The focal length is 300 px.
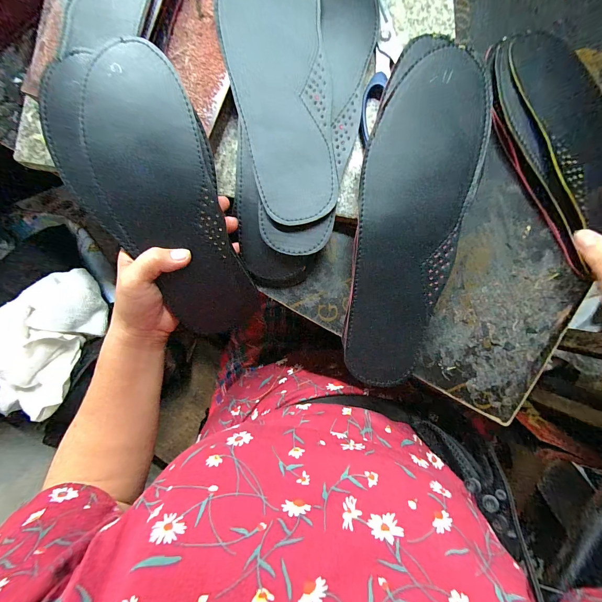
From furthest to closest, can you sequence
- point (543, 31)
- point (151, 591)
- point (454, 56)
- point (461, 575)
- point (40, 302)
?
1. point (40, 302)
2. point (543, 31)
3. point (454, 56)
4. point (461, 575)
5. point (151, 591)

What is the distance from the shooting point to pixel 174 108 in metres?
0.236

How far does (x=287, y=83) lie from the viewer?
0.849 ft

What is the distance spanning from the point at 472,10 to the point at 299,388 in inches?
17.10

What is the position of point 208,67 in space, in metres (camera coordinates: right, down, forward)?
(-0.081, -0.205, 0.261)

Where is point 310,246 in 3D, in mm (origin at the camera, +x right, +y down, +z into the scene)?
(8, -49, 266)

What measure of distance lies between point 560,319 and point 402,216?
0.180 m

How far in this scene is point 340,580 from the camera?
167 millimetres

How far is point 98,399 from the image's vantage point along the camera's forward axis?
284mm

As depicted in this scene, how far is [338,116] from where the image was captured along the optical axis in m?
0.260

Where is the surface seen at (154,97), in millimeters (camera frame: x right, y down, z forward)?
(-115, -160, 234)

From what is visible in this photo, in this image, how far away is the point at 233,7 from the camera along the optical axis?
0.844 ft

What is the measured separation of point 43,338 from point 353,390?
0.434 metres

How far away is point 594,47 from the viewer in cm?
28.2

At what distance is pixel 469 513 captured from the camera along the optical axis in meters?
0.228

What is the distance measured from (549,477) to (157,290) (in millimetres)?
901

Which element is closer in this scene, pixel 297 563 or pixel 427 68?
pixel 297 563

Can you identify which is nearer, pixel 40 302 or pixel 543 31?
pixel 543 31

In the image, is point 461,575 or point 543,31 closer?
point 461,575

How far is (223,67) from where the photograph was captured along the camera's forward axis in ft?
0.855

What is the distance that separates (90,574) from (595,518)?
0.596m

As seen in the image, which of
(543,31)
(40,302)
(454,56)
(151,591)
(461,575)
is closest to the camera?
(151,591)

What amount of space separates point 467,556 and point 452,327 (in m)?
0.171
